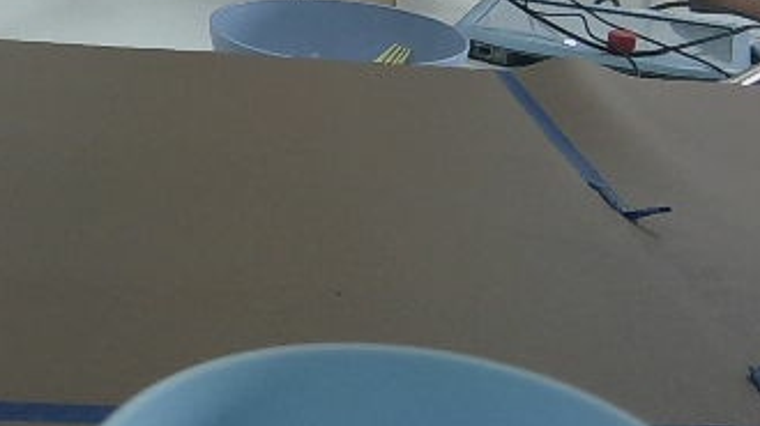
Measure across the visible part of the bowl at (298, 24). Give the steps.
Actual span ~ 19.6 cm
Opposite edges: (210, 21), (465, 38)
Apparent span = sqrt((465 - 210)**2 + (38 - 21)**2) = 256 px
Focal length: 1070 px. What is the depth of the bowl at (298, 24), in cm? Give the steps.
Distance from the camera = focal length * actual span / apparent span = 1070 * 19.6 / 256 = 81.9 cm
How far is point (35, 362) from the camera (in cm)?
34.8
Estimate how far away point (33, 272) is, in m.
0.404
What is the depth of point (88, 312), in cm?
38.0
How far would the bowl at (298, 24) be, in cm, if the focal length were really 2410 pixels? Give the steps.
Distance from the camera = focal length * actual span / apparent span = 2410 * 19.6 / 256 = 184.5 cm
